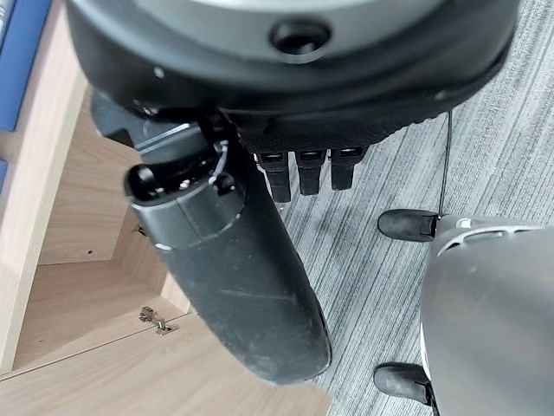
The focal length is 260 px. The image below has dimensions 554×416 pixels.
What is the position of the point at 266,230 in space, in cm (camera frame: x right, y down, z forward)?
(-0.2, 0.4, 6.6)

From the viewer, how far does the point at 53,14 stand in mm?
350

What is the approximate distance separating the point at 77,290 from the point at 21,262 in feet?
0.683

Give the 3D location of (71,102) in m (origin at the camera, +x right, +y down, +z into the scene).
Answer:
(-0.259, -0.144, 0.332)

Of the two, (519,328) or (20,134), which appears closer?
(519,328)

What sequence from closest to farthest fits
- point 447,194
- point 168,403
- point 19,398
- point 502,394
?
point 502,394 → point 19,398 → point 168,403 → point 447,194

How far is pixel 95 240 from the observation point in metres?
0.683

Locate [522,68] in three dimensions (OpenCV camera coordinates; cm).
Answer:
(49.3, -29.5, 51.2)

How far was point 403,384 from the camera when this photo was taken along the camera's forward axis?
1.823ft

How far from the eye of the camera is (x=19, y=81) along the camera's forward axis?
1.162 feet

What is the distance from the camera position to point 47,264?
1.795 feet

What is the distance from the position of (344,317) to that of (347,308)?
22 millimetres

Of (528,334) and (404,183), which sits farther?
(404,183)

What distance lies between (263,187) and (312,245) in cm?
60.2

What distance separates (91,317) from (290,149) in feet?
1.922

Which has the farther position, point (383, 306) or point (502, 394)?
point (383, 306)

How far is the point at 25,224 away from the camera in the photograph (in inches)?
13.80

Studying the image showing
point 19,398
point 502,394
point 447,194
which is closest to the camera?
point 502,394

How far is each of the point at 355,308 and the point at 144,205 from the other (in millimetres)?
637

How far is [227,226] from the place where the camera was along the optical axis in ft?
0.196

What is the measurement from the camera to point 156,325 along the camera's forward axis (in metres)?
0.559

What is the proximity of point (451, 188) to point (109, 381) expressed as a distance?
2.385 ft

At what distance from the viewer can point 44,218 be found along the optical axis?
1.129 feet
